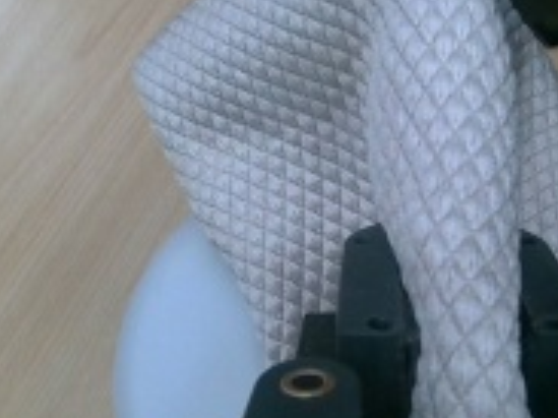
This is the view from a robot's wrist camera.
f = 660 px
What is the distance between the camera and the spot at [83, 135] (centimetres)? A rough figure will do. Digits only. 30
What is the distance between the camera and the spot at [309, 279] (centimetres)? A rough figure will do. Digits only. 13
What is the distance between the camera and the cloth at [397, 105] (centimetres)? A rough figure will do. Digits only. 9
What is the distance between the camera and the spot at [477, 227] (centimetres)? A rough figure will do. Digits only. 8
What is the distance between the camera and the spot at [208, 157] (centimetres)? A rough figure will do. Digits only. 13
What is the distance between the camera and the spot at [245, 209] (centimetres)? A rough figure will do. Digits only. 13
